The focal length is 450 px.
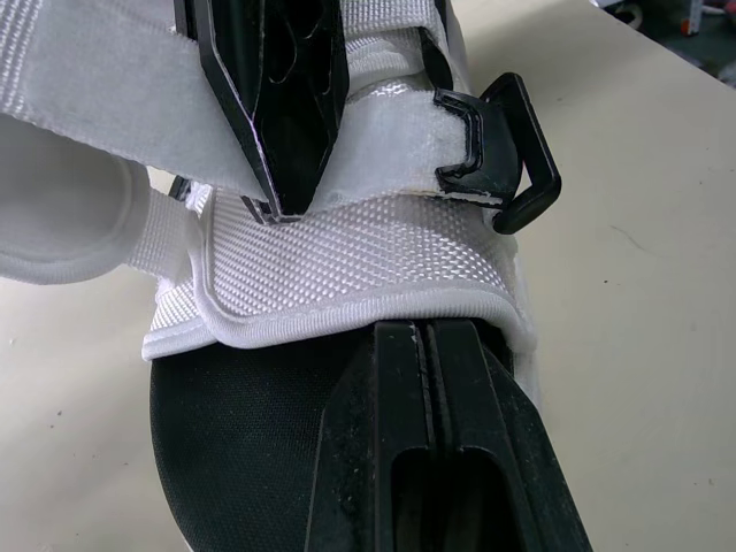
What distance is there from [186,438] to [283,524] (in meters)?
0.04

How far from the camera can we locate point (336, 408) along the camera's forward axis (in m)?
0.06

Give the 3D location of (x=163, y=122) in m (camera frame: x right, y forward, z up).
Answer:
(-0.035, 0.076, 0.026)

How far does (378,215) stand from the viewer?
95 millimetres

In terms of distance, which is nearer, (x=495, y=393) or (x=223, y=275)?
(x=495, y=393)

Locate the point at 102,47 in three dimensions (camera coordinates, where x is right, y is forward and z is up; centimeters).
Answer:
(-4.2, 7.1, 3.6)

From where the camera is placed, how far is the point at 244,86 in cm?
7.8

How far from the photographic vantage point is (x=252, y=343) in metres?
0.10

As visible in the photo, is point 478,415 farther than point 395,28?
No

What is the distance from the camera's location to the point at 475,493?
0.06 meters

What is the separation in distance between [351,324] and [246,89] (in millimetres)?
46

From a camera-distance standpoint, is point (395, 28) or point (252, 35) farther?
point (395, 28)

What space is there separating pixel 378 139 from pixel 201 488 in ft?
0.30

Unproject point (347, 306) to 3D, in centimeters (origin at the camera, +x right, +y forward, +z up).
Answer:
(-0.4, 8.7, -0.6)

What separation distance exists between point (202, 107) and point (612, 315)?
0.11 m

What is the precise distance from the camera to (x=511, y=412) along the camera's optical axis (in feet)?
0.21

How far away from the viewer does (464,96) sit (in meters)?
0.10

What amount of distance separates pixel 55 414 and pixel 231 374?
0.16 meters

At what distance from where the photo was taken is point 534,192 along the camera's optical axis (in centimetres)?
9.9

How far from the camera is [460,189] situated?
0.10m

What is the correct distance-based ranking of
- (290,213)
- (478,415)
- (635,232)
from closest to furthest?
(478,415)
(290,213)
(635,232)

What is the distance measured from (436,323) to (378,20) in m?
0.07

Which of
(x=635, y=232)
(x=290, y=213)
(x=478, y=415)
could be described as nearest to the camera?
(x=478, y=415)
